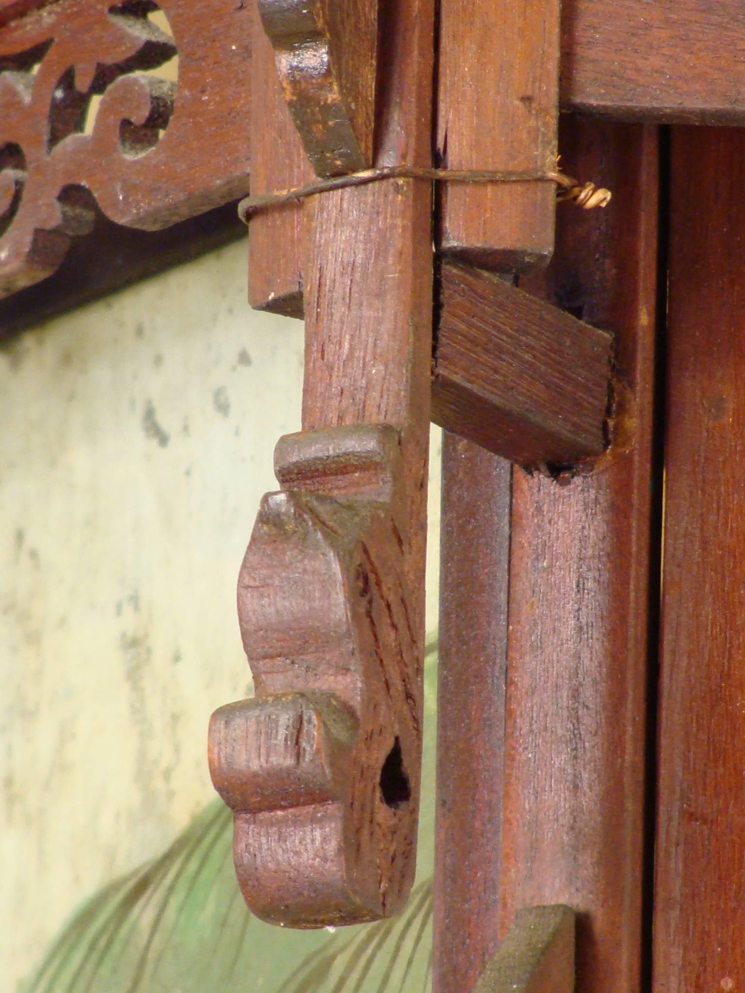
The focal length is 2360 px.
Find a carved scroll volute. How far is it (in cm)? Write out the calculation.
Position in the image: (325, 691)
Edges: (317, 925), (337, 429)
Apparent span = √((337 − 317)² + (925 − 429)²) = 496 px
Real span ≈ 4.2 cm
Distance = focal length × real span / apparent span = 2360 × 4.2 / 496 = 20.0 cm
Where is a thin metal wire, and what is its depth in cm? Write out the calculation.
Position in the image: (420, 172)
Edges: (238, 204), (608, 190)
Apparent span = √((608 − 238)² + (204 − 190)²) = 370 px
Real span ≈ 3.5 cm
Distance = focal length × real span / apparent span = 2360 × 3.5 / 370 = 22.3 cm
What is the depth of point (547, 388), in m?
0.232
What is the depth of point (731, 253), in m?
0.251
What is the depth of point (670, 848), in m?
0.241
